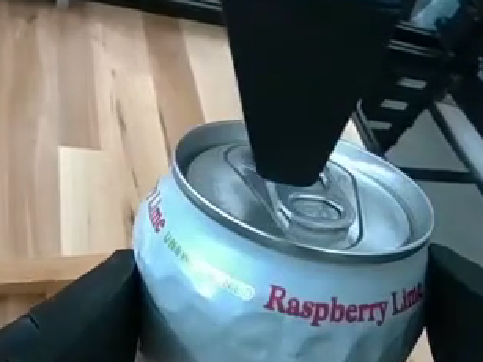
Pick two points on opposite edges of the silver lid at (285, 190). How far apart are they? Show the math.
Real span ≈ 5.1 cm
Edge pixels: (175, 169), (432, 220)
Apparent span = √((432 - 175)² + (220 - 169)²) = 262 px
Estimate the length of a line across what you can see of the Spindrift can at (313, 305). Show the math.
Real span ≈ 5.1 cm
Edge pixels: (147, 290), (420, 315)
Apparent span = √((420 - 147)² + (315 - 290)²) = 274 px
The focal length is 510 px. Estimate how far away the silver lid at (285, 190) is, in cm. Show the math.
Distance from the camera = focal length × real span / apparent span = 510 × 5.1 / 262 = 9.9 cm
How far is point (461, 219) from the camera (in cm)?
175.6
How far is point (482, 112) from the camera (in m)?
2.056
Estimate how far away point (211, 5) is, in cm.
59.1
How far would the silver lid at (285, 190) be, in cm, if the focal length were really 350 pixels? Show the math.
Distance from the camera = focal length × real span / apparent span = 350 × 5.1 / 262 = 6.8 cm
